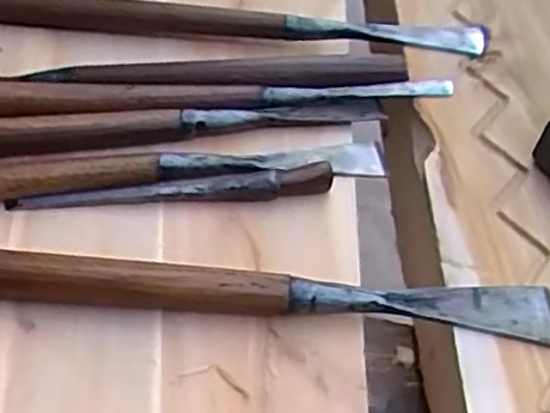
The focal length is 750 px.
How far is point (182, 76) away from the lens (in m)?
0.368

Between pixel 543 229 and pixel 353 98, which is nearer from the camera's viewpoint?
pixel 543 229

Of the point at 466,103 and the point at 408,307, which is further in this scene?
the point at 466,103

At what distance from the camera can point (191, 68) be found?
1.217 feet

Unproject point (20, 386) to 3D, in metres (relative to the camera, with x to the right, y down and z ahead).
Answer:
(-0.096, 0.068, 0.283)

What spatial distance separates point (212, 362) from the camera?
295 mm

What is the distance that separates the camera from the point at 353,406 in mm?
287

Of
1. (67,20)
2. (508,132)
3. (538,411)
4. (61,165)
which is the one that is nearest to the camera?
(538,411)

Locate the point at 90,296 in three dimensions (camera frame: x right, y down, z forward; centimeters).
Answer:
(-7.4, 3.6, 30.0)

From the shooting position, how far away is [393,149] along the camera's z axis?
365 mm

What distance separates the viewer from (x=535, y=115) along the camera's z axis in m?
0.367

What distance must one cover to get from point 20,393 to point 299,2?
0.293 meters

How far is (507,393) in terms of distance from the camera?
0.287 m

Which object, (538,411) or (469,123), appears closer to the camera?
(538,411)

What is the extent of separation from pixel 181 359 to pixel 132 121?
11.8 cm

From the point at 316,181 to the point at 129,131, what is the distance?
0.090 meters

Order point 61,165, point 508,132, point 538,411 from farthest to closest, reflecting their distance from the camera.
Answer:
1. point 508,132
2. point 61,165
3. point 538,411

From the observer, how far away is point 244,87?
36.6 centimetres

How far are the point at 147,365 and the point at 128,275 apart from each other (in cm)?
3.6

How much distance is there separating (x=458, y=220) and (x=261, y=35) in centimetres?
14.6

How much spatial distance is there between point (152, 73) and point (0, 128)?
0.077 metres

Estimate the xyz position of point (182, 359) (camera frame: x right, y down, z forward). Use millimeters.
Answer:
(-36, 60, 294)

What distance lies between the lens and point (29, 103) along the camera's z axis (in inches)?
13.62
